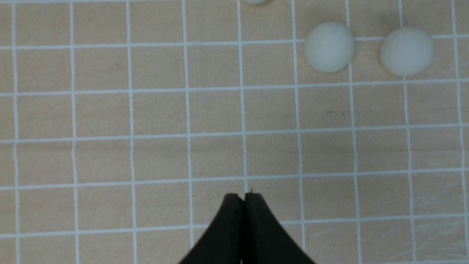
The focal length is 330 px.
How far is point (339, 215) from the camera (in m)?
0.286
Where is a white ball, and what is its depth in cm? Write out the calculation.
Pixel: (406, 48)
Endpoints: (406, 26), (406, 76)
Size in the image = 76 - 26 = 50 px
Physical size ≈ 3.8 cm
Depth = focal length * physical size / size in the image = 330 * 3.8 / 50 = 25.1 cm
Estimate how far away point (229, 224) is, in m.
0.092
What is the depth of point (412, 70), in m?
0.263
